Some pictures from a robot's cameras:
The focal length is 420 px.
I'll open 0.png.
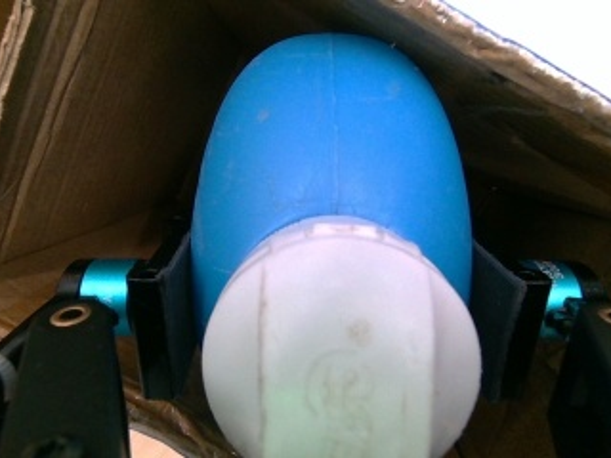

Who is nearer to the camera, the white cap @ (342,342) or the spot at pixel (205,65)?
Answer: white cap @ (342,342)
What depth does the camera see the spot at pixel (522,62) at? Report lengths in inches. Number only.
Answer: 2.6
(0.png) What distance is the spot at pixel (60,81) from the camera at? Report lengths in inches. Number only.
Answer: 3.6
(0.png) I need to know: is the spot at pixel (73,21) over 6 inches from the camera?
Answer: No.
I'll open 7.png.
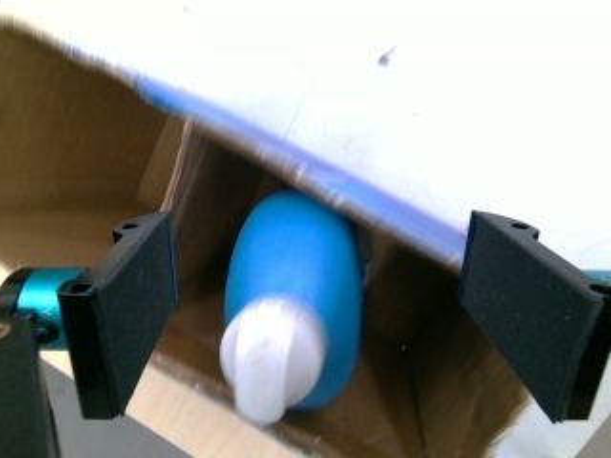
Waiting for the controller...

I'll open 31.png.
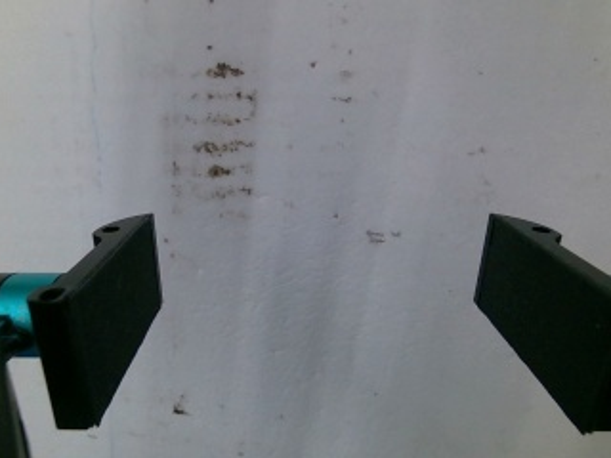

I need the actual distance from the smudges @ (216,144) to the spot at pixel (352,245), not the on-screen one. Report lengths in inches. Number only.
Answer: 3.2
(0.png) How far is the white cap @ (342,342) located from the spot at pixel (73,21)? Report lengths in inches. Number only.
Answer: 3.4
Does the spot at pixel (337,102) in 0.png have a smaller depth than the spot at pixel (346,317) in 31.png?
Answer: Yes.
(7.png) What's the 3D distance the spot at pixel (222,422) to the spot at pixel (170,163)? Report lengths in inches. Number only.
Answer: 9.2
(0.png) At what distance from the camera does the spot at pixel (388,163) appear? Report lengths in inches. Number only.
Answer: 2.9
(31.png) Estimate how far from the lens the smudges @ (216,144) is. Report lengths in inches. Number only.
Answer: 7.6
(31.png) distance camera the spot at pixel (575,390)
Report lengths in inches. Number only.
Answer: 3.0
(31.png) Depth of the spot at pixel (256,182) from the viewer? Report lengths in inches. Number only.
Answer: 7.7
